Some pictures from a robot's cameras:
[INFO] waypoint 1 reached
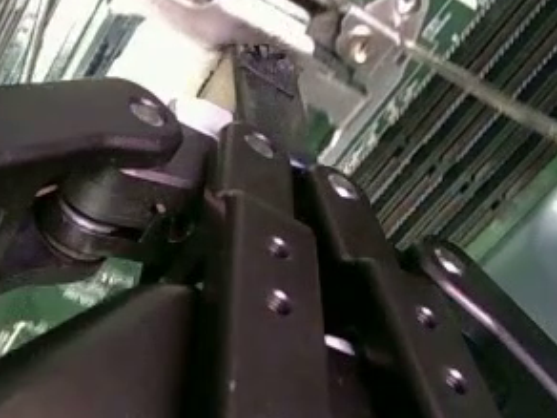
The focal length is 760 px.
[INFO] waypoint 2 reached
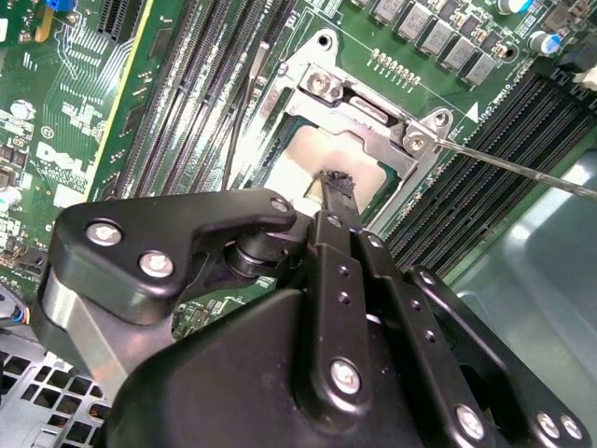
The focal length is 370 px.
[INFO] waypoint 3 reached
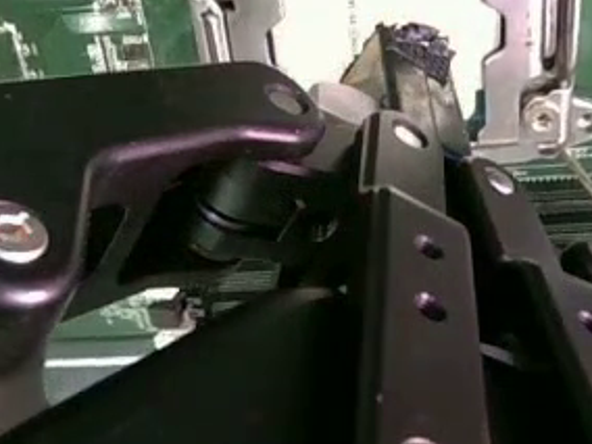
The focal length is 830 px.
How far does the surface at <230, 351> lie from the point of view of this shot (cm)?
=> 8.0cm
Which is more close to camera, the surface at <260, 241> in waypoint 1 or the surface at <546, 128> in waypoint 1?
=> the surface at <260, 241> in waypoint 1
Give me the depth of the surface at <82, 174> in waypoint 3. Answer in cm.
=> 8.6cm
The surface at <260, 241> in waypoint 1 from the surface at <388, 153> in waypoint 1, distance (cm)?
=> 9.6cm
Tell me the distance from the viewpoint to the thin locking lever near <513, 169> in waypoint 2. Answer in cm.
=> 11.0cm
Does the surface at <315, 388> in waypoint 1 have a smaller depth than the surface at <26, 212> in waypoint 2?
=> yes
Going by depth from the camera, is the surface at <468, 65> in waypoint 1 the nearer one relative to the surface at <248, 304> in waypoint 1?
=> no
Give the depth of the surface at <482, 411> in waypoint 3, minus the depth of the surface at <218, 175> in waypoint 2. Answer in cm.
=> -8.5cm
